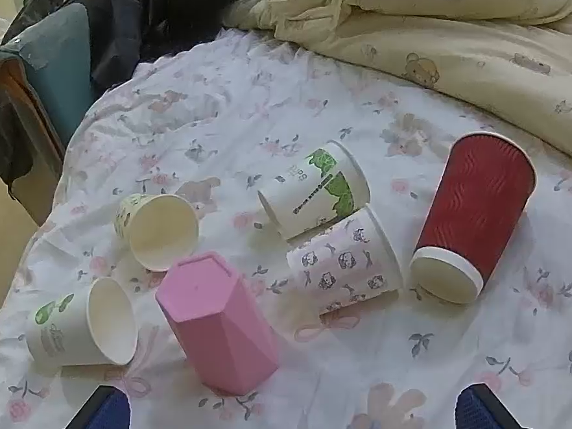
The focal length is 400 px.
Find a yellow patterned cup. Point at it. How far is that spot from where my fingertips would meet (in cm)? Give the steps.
Where the fingertips would meet: at (295, 385), depth ≈ 12.9 cm
Yellow patterned cup: at (158, 229), depth ≈ 34.3 cm
Ahead = object depth - fingertip depth = 34.3 - 12.9 = 21.4 cm
Right of the fingertips ≈ -12.1 cm
Down from the fingertips ≈ -7.8 cm
Distance = √(ahead² + right² + down²) = √(21.4² + (-12.1)² + (-7.8)²) = 25.8 cm
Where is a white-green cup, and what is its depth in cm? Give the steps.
Location: (314, 190)
Opposite edges: (271, 219), (359, 166)
Size in pixels = √((359 - 271)² + (219 - 166)²) = 103 px
Physical size ≈ 8.7 cm
Distance = focal length × physical size / size in pixels = 400 × 8.7 / 103 = 33.8 cm
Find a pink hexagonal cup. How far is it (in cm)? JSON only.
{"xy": [220, 328], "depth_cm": 22.5}
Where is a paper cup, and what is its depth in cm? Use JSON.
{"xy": [81, 328], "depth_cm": 26.1}
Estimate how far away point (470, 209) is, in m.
0.280
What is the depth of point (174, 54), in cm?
75.1
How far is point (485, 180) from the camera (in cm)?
28.5
